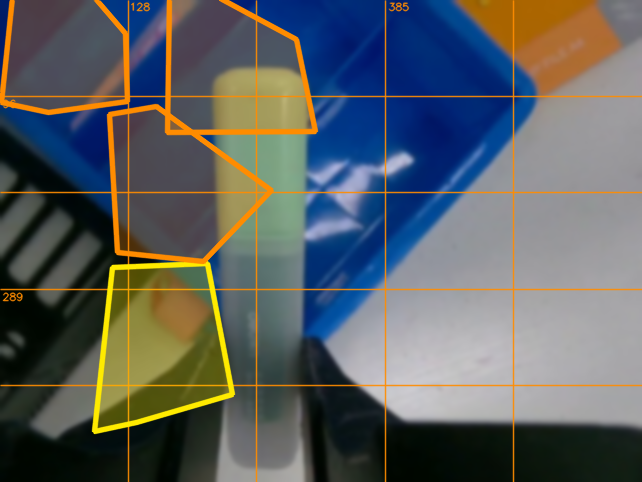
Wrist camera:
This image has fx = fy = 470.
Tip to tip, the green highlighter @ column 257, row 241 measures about 0.113 m.
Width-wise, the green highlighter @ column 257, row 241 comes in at 0.023 m.
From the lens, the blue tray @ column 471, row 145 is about 0.263 m away.
